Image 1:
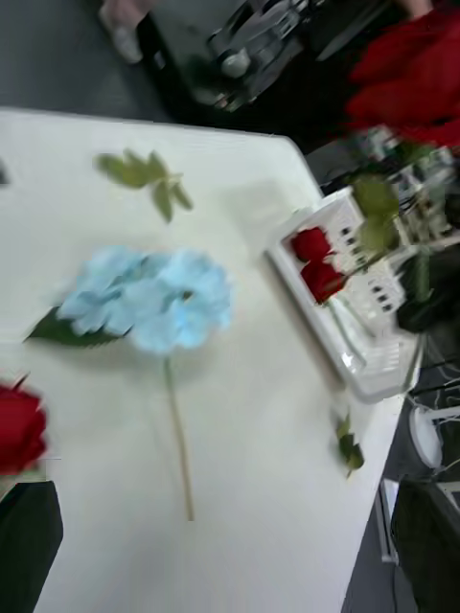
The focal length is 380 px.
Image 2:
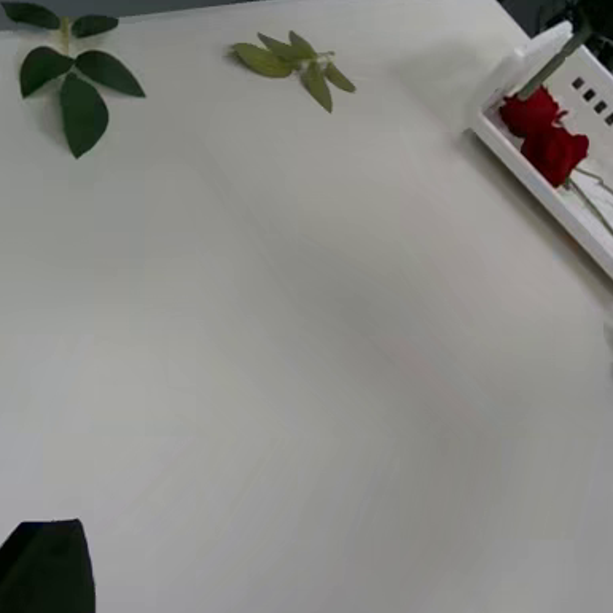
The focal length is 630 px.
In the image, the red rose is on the right.
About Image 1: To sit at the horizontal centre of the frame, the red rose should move right.
